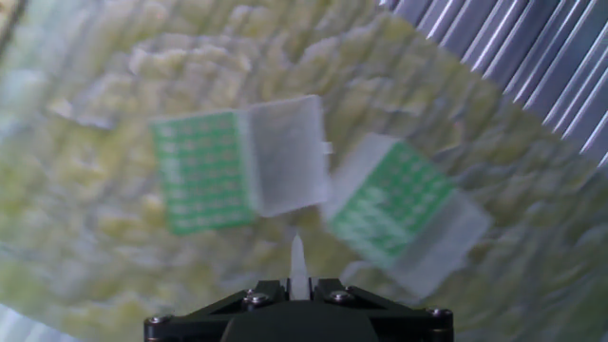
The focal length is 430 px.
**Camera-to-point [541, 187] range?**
approx. 0.646 m

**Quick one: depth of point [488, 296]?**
approx. 0.670 m

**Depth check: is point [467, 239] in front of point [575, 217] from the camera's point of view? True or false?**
true

